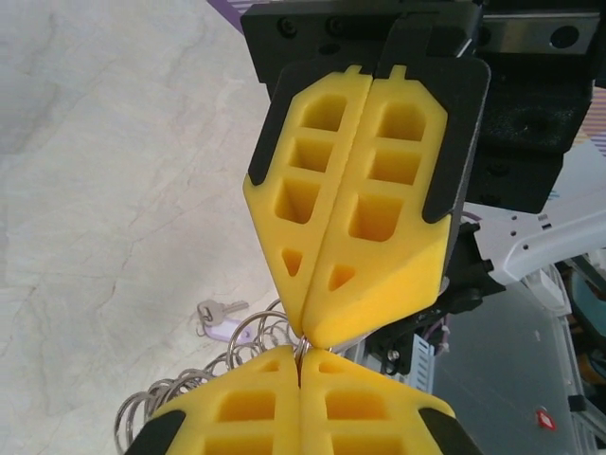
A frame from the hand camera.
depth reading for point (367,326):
0.088 m
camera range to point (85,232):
0.308 m
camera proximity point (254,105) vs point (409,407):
Point (409,407)
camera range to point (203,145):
0.428 m
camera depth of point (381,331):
0.459 m
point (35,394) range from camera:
0.243 m
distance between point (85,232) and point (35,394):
0.125 m
